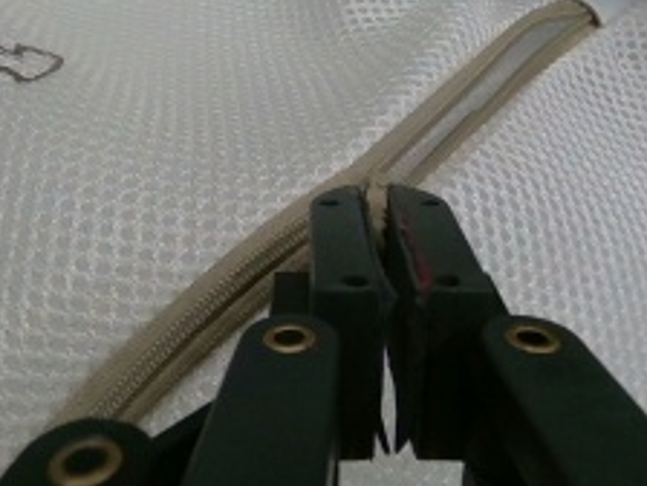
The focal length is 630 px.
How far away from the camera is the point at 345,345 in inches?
3.10

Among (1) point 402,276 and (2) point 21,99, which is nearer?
(1) point 402,276

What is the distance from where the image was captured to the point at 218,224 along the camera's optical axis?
5.69 inches

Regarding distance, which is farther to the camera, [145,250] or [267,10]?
[267,10]

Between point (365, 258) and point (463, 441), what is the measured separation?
0.026 meters

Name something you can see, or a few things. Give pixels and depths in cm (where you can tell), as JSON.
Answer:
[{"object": "zipper", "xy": [452, 102], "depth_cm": 17.8}, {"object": "mesh bag", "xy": [134, 76]}]

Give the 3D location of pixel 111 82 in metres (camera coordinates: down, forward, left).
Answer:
(-0.050, 0.192, 0.067)

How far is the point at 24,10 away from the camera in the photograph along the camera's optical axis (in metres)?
0.214

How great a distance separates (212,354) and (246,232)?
0.028 metres

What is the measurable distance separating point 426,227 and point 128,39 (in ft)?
0.548

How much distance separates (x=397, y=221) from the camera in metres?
0.097

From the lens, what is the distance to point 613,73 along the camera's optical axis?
0.207 meters

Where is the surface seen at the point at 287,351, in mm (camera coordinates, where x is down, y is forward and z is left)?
(12, 70, 4)

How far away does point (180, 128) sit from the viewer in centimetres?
17.6

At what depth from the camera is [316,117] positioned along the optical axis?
0.579ft

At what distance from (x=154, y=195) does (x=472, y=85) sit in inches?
3.86

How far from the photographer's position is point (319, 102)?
0.182 meters

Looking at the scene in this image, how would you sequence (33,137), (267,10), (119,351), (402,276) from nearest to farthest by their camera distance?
(402,276) → (119,351) → (33,137) → (267,10)
